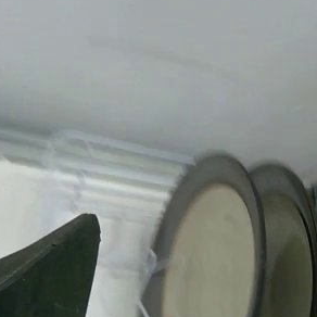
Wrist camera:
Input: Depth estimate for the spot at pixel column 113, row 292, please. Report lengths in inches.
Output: 18.0 in
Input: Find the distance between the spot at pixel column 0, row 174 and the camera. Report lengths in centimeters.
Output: 50.3 cm
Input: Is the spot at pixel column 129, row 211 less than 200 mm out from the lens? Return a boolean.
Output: False
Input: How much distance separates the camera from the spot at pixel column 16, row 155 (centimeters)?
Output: 52.5 cm
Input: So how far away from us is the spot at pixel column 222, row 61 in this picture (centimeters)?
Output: 47.9 cm
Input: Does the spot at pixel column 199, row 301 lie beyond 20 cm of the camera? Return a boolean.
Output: True
